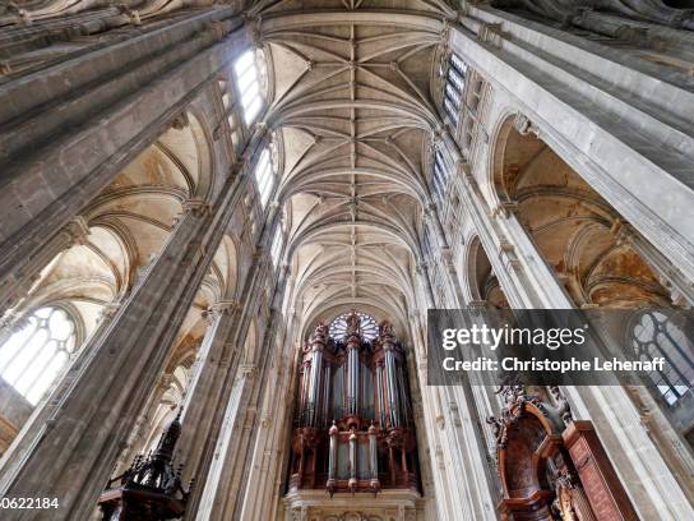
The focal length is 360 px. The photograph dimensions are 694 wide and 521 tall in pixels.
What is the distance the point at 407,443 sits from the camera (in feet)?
54.4

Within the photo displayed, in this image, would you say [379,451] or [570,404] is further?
[379,451]

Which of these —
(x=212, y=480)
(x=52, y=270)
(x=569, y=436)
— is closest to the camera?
(x=569, y=436)

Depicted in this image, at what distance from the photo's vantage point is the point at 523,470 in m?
7.62

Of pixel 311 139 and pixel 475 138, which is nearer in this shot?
pixel 475 138

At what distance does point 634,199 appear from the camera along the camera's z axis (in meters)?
4.28

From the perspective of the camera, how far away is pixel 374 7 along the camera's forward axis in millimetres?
12741

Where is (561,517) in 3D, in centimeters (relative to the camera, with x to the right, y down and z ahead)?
(385, 459, 632)

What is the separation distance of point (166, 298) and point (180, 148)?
457 centimetres

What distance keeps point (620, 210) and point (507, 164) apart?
21.5 ft

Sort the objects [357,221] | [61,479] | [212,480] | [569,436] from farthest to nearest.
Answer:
[357,221] → [212,480] → [569,436] → [61,479]

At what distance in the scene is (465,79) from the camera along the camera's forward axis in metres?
11.8

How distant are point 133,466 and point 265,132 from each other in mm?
10809

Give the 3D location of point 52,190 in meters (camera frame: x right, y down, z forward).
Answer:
(-3.57, -0.85, 4.49)

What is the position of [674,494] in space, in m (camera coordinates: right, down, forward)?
(3.78, 2.70, 4.04)

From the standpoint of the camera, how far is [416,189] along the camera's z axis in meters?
17.0

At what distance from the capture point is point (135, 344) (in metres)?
6.17

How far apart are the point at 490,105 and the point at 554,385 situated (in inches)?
304

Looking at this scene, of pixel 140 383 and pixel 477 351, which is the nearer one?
pixel 140 383

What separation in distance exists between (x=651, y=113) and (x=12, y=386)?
1714 centimetres

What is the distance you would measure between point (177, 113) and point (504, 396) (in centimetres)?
946

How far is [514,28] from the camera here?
317 inches

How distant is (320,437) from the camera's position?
17.2m
